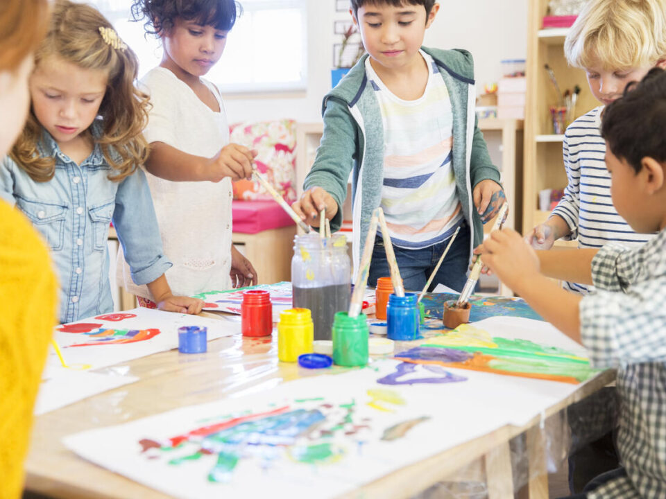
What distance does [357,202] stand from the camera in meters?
1.57

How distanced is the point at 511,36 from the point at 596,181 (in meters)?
2.09

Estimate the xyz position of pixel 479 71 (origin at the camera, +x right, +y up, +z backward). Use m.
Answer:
(0.71, 0.87, -3.41)

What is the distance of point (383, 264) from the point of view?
1596 mm

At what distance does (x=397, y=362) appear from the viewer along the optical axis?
37.4 inches

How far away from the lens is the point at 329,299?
1.08 m

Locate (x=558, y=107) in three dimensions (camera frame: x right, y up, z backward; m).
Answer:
(1.02, 0.64, -3.18)

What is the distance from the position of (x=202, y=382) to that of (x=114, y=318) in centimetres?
42

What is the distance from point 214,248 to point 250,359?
2.54 feet

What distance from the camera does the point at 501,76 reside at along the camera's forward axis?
11.0ft

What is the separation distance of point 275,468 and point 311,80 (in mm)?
3353

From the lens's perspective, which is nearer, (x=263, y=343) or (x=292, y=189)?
(x=263, y=343)

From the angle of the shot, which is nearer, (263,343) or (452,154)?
(263,343)

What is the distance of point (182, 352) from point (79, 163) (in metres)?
0.51

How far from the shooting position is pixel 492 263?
961 millimetres

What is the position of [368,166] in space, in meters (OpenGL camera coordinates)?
(0.08, 0.18, -1.54)

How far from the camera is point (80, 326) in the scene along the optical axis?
3.89 ft

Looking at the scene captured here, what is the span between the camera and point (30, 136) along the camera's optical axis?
4.12 ft

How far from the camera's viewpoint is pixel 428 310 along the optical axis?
1.28 meters

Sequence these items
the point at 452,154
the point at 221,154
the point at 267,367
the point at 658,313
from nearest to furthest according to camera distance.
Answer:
1. the point at 658,313
2. the point at 267,367
3. the point at 221,154
4. the point at 452,154

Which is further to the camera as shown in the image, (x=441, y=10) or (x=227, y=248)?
(x=441, y=10)

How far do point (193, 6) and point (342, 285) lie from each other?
0.84m

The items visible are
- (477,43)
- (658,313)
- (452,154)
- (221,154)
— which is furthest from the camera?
(477,43)
